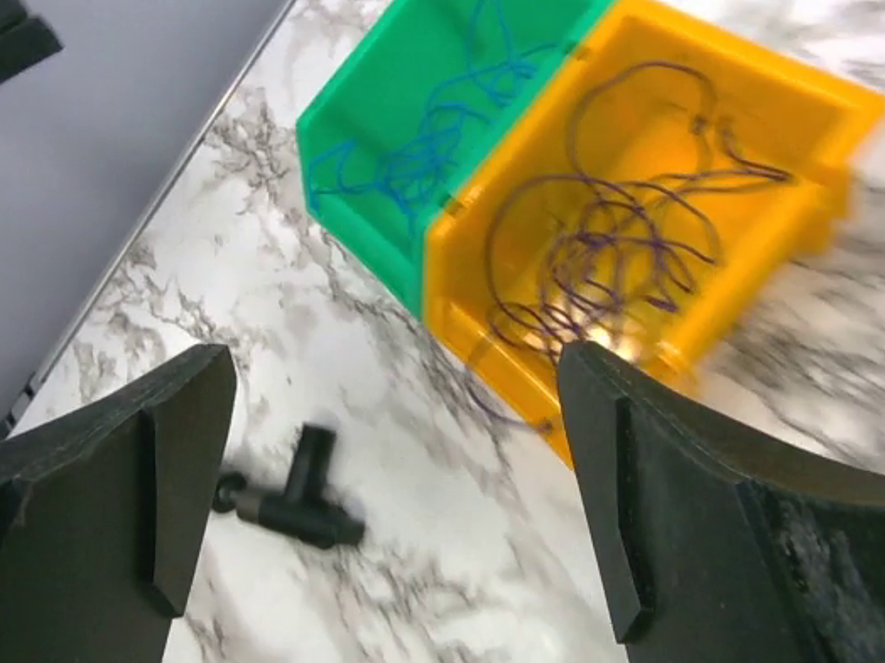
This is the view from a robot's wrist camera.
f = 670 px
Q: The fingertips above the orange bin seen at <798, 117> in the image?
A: No.
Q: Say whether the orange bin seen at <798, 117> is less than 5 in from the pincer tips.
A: No.
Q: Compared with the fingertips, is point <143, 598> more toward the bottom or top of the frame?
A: Bottom.
